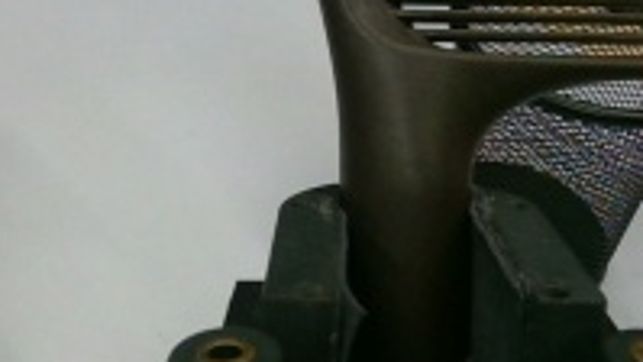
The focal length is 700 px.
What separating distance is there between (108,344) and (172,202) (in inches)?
2.81

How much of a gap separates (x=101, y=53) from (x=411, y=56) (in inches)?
12.10

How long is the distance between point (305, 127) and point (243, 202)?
0.058m

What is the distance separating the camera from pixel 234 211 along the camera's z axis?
0.292 meters

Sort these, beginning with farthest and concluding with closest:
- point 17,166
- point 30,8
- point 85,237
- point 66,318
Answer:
point 30,8
point 17,166
point 85,237
point 66,318

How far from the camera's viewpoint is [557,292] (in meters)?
0.072

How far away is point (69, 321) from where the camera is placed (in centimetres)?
24.6

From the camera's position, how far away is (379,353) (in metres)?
0.088

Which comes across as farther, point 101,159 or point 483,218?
point 101,159

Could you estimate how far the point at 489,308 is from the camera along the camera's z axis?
0.082 meters

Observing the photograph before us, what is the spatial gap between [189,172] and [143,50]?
99 millimetres

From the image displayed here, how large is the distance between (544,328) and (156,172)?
0.253 meters

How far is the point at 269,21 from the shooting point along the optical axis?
1.321ft

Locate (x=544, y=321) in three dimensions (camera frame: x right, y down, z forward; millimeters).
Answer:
(22, 14, 69)

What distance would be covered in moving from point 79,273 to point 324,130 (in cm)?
13.0

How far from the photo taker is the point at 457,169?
0.287 feet

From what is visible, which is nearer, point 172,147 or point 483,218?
point 483,218

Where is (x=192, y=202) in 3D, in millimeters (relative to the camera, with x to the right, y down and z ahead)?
(-53, 9, 294)

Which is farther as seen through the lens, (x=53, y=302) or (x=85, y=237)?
(x=85, y=237)

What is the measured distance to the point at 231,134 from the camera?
0.328 meters

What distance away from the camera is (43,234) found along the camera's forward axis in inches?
10.78

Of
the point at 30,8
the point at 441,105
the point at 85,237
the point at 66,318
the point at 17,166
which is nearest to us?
the point at 441,105

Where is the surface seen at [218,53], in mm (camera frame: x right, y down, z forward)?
(-54, -67, 375)
